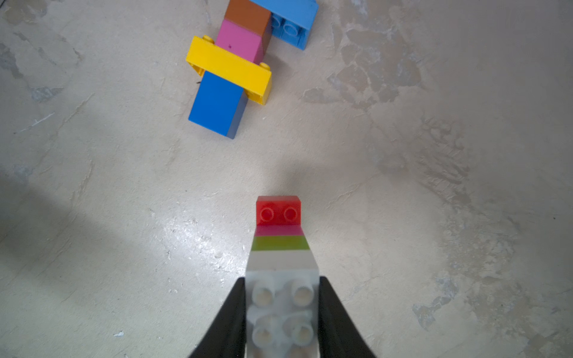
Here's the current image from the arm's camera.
| the spot at pixel (401, 284) depth value | 216 mm |
| measured depth of the spot at pixel (371, 252) | 211 mm |
| the spot at pixel (293, 22) camera depth | 157 mm |
| measured depth of the spot at pixel (291, 166) | 199 mm |
| the spot at pixel (129, 229) depth from viewpoint | 195 mm |
| true distance the spot at pixel (401, 284) to the spot at pixel (129, 229) | 284 mm |
